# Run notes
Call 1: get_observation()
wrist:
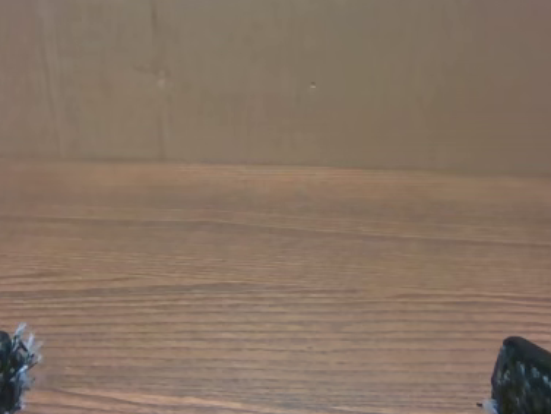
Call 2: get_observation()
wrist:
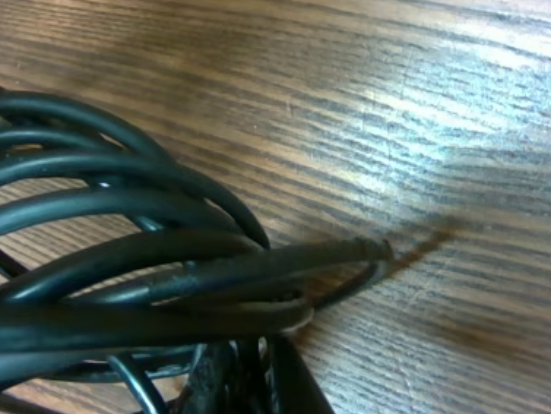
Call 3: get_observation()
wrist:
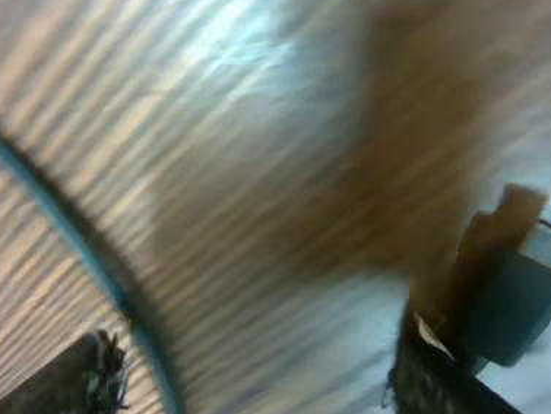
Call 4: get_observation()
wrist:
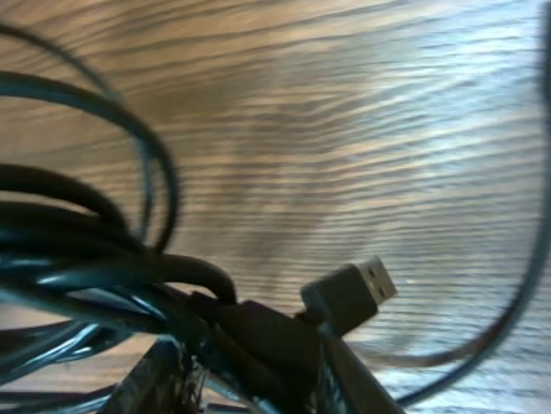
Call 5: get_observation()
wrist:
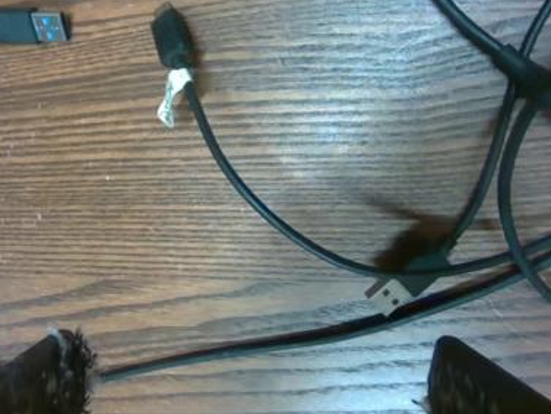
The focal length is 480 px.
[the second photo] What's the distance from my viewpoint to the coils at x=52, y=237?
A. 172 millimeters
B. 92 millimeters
A
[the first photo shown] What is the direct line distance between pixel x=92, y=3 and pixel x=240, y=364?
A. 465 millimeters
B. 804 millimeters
A
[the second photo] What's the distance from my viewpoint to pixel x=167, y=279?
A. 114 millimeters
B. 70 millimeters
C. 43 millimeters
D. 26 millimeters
B
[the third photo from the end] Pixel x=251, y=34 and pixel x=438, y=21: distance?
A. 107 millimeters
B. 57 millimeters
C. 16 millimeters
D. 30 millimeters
D
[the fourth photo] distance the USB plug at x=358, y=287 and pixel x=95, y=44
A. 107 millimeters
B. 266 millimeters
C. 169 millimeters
C
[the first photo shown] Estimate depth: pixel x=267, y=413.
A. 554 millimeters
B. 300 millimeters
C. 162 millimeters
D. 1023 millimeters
B
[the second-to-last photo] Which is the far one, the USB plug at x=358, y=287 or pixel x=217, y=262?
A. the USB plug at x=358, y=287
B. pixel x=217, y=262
B
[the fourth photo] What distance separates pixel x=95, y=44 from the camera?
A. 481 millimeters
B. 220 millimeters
B
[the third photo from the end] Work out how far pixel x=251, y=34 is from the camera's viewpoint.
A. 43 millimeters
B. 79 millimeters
B
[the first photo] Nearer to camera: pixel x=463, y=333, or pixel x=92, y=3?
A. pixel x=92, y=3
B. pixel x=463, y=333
B
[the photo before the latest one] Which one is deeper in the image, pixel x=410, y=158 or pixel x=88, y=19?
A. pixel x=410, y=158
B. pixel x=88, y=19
B
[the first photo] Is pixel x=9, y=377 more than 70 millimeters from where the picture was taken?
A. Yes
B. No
A
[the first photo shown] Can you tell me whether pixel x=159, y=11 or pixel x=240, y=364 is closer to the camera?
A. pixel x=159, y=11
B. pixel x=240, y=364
B
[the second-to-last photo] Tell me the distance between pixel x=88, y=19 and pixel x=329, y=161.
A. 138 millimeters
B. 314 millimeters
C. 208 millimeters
A
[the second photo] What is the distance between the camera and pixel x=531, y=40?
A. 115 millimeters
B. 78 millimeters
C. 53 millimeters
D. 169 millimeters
A
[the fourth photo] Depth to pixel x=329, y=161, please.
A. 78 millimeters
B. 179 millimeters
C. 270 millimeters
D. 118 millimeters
B
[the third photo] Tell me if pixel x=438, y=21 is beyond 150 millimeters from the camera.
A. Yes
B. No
B
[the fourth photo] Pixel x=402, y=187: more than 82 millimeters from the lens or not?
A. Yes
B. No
A
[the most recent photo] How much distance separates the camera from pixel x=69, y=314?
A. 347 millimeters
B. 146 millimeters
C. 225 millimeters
C
